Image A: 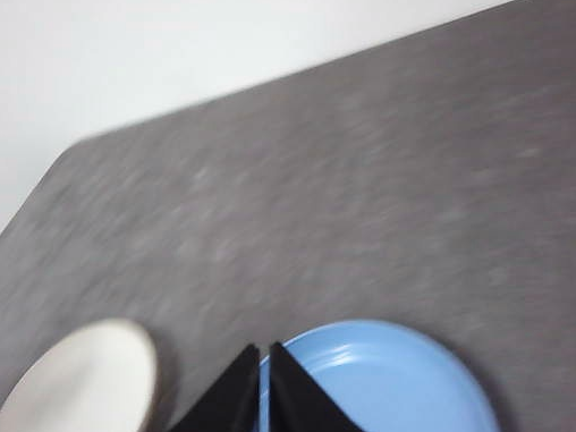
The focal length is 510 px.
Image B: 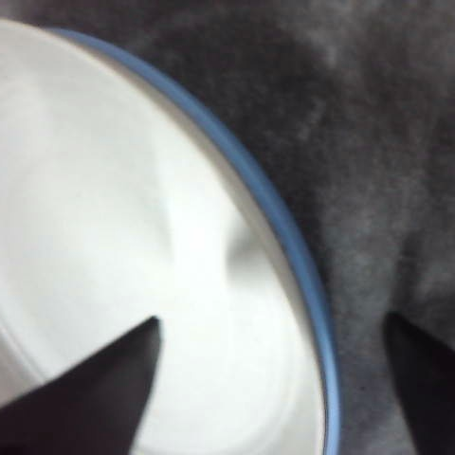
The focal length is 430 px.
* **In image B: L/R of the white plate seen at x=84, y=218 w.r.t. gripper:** Left
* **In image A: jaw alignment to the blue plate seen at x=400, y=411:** Right: 96 mm, down: 170 mm
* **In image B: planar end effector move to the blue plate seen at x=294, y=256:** Right: 4 mm, up: 29 mm
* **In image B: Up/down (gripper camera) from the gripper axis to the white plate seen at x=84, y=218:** Up
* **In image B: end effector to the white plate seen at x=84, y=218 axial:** 54 mm
